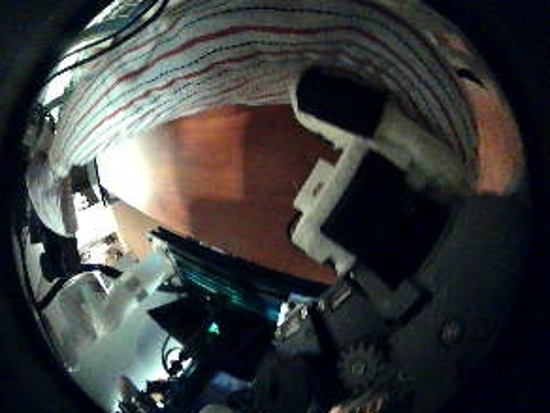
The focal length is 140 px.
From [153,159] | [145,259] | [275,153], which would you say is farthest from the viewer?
[145,259]

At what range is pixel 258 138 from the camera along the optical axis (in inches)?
4.00

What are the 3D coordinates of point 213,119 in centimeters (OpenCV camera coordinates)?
(-5.3, -7.7, 10.7)

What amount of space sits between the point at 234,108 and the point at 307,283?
294 millimetres

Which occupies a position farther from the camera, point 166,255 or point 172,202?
point 166,255

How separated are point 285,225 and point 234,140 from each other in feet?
0.27

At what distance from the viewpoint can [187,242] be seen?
0.35 meters

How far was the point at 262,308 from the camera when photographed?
0.29m

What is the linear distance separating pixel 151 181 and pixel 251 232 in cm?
18.4

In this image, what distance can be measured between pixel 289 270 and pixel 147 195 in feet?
0.84

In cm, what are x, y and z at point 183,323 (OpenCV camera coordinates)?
(-27.0, 35.0, 29.3)

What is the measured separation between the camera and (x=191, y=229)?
0.568 feet

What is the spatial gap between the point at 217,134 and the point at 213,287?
37.3 cm

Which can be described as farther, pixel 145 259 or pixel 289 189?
pixel 145 259

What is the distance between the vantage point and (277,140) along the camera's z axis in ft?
0.32

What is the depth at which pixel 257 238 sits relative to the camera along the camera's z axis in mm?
138

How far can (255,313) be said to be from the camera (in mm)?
312

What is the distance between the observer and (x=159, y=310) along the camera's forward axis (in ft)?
0.97

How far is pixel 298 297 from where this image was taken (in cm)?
22.7

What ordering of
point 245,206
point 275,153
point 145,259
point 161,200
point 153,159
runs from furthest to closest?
1. point 145,259
2. point 161,200
3. point 153,159
4. point 245,206
5. point 275,153

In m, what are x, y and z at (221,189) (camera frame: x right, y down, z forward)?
(-0.052, -0.016, 0.131)

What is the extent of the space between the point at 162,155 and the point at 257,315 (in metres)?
0.41

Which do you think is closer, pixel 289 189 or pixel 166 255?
pixel 289 189
